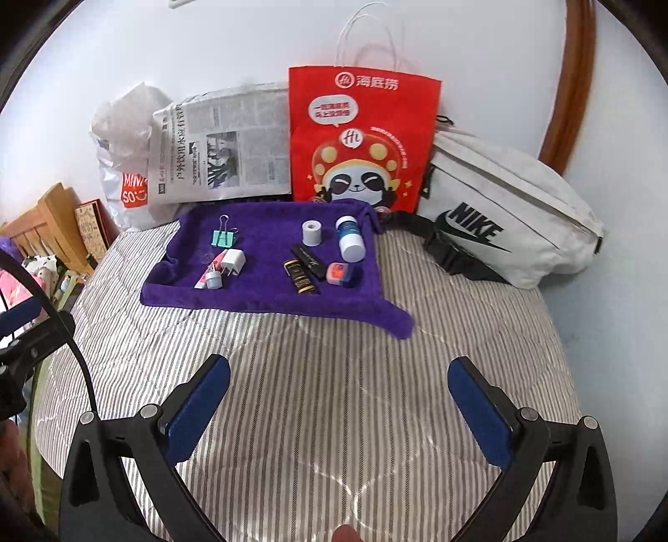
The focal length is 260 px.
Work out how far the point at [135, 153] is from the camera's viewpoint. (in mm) 291 mm
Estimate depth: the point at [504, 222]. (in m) 0.324 m
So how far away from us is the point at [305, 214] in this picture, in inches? 17.1 in
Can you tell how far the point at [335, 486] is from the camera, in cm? 19.1 cm
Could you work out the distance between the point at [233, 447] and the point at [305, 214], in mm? 371 mm
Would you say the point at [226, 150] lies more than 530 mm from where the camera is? no
